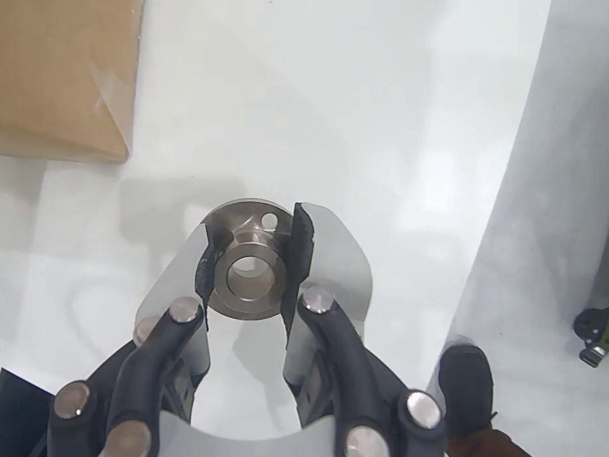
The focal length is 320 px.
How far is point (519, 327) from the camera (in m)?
0.70
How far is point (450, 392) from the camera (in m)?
0.71
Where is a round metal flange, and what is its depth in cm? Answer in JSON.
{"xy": [249, 230], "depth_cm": 12.1}
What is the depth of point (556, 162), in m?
0.66
